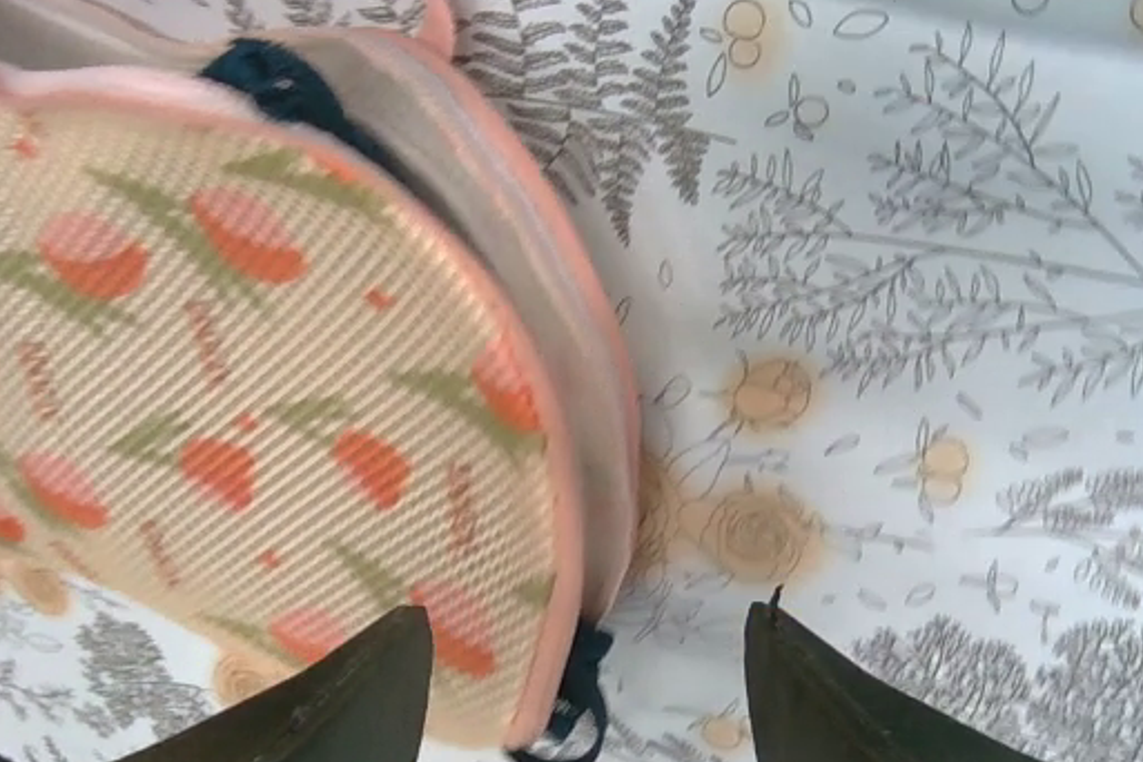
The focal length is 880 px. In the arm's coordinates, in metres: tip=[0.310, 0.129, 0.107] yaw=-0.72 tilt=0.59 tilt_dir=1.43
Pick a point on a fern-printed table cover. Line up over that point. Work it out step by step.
Fern-printed table cover: pixel (956, 268)
Going straight down, the gripper lands at: (711, 456)
Error right in the image: about 0.054 m
Error up in the image: about 0.051 m
Image right, in the arm's axes = (cos(yaw), sin(yaw)) = (cos(-0.72), sin(-0.72)) = (0.752, -0.659)
Image up, in the arm's axes = (-sin(yaw), cos(yaw)) = (0.659, 0.752)
Move = error right * image right + error up * image up = 0.054 * (0.752, -0.659) + 0.051 * (0.659, 0.752) = (0.074, 0.003) m
New position = tip + move = (0.310, 0.129) + (0.074, 0.003) = (0.384, 0.132) m
Distance to move = sqrt(0.074^2 + 0.003^2) = 0.074 m
Lined up to begin with (within 0.02 m)? 0.074 >= 0.02, so no
